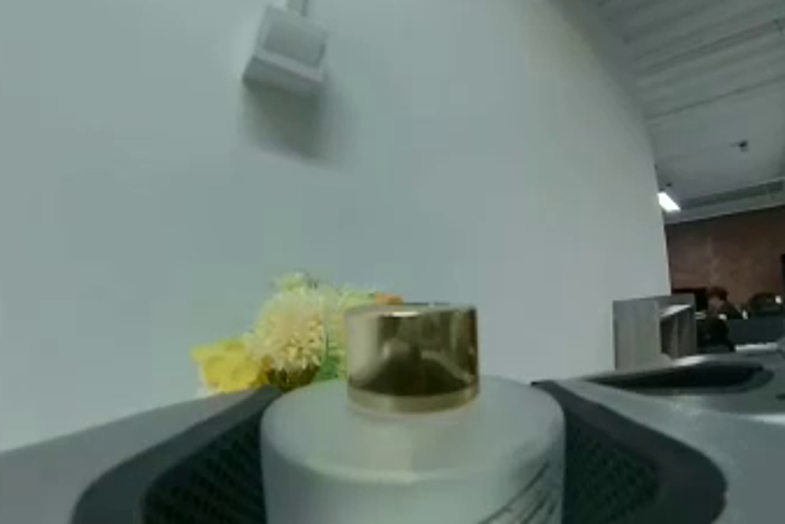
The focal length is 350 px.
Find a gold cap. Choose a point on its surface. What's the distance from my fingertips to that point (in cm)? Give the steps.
Where the fingertips would meet: at (439, 385), depth ≈ 11.0 cm
Gold cap: at (408, 357), depth ≈ 8.6 cm
Ahead = object depth − fingertip depth = 8.6 − 11.0 = -2.4 cm
Right of the fingertips ≈ -1.0 cm
Down from the fingertips ≈ -1.9 cm
Distance = √(ahead² + right² + down²) = √((-2.4)² + (-1.0)² + (-1.9)²) = 3.2 cm
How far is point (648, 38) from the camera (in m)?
1.84
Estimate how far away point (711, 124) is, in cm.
264.4
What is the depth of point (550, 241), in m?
0.70
